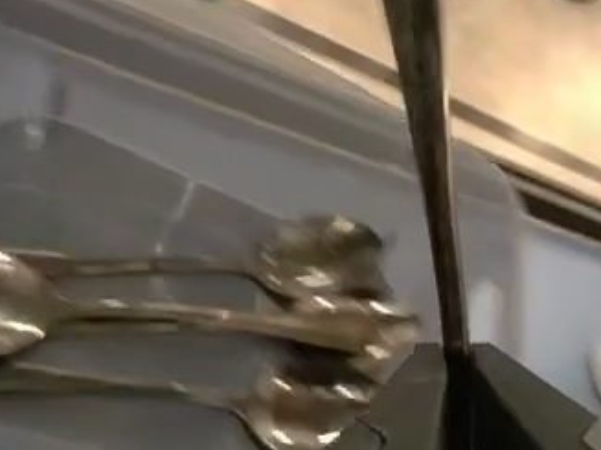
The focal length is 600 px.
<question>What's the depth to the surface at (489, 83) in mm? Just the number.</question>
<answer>1978</answer>
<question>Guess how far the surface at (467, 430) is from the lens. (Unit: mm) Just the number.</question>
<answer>93</answer>
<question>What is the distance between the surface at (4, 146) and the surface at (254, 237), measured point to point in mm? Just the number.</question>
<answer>101</answer>
